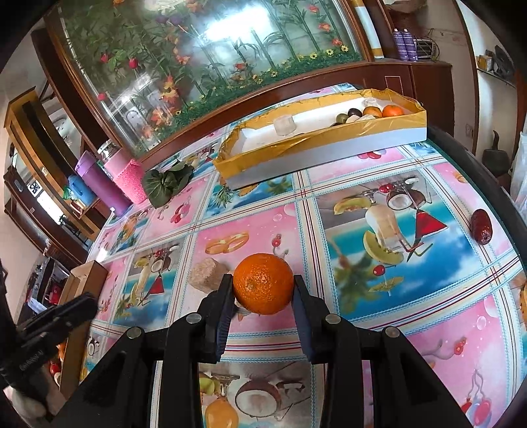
### Suppose the round orange mandarin seen at (263, 283) and the pink knit-sleeved cup were shifted, keeping their distances from the camera, so it looked straight through both. Which would be at the back, the round orange mandarin seen at (263, 283) or the pink knit-sleeved cup?
the pink knit-sleeved cup

### If a scanner moves across this frame right to left, which of the round orange mandarin seen at (263, 283) or the pink knit-sleeved cup gets scanned earlier?
the round orange mandarin

### If this photo were rotated 180 degrees, would the pink knit-sleeved cup end up to the right or left of the round orange mandarin seen at (263, 283)?
right

### With one ping from a sonar on the camera, would it pick up the echo off the pink knit-sleeved cup after the one off the round orange mandarin seen at (263, 283)?
yes

